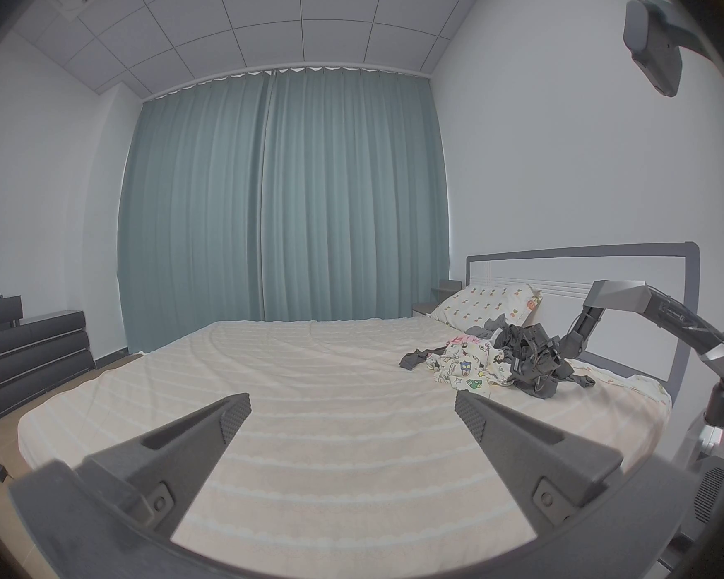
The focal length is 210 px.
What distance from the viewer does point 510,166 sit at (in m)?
1.054

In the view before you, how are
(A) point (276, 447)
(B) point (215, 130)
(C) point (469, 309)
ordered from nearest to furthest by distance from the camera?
1. (A) point (276, 447)
2. (C) point (469, 309)
3. (B) point (215, 130)

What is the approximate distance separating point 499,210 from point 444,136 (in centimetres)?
110.3

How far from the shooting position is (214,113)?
4.740ft

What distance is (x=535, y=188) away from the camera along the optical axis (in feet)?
2.954

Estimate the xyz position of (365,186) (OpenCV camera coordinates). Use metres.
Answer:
(0.038, -0.898, 1.756)

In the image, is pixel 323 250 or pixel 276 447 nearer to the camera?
pixel 276 447

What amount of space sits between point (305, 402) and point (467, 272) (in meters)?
1.532

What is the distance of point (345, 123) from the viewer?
1.676 m

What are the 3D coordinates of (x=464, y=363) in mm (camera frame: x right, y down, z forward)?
(336, 240, 643)

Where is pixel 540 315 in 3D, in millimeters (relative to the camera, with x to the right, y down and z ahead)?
(909, 133, 905)

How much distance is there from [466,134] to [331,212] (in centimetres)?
131.3

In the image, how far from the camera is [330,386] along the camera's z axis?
2.060 feet

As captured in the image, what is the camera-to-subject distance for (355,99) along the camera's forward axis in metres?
1.663

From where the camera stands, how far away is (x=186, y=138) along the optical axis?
4.673 feet

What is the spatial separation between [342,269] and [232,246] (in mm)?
969

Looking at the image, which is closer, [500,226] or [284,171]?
[500,226]

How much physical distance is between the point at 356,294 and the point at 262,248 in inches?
34.64

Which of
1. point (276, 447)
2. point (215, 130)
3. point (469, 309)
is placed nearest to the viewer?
point (276, 447)

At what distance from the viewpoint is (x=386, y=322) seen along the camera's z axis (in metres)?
1.442

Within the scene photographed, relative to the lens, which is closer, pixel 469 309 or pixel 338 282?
pixel 469 309

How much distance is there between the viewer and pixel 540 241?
920mm

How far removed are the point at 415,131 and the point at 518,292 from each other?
1.770m
